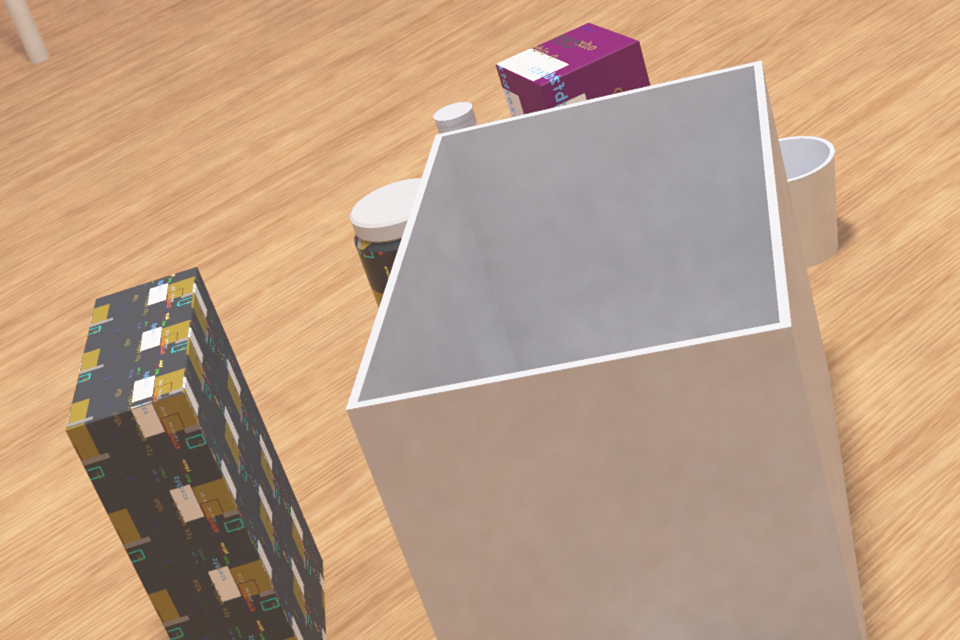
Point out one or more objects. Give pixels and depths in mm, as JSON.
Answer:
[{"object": "box", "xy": [192, 470], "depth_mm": 790}]

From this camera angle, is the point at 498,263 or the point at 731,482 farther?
the point at 498,263

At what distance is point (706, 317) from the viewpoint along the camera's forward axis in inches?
39.50

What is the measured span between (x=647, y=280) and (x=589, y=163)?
3.48 inches

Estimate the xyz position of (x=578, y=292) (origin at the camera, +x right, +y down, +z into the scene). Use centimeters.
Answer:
(6.3, -1.8, 100.4)

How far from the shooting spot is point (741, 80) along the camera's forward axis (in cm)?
91.9

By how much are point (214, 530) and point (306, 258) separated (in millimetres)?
622

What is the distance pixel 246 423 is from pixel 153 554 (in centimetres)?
11.2

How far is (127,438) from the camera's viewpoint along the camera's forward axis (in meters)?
0.778

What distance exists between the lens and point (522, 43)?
1734 mm

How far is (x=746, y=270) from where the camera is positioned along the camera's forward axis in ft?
3.225

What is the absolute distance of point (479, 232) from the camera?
3.248 feet

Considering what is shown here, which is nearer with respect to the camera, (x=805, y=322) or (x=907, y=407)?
(x=805, y=322)

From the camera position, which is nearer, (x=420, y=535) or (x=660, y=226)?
(x=420, y=535)

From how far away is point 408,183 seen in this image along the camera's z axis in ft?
3.746

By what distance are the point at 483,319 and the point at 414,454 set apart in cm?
26.5

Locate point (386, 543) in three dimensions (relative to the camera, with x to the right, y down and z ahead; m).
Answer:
(-0.059, 0.141, 0.997)

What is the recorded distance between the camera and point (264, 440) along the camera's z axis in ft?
3.063
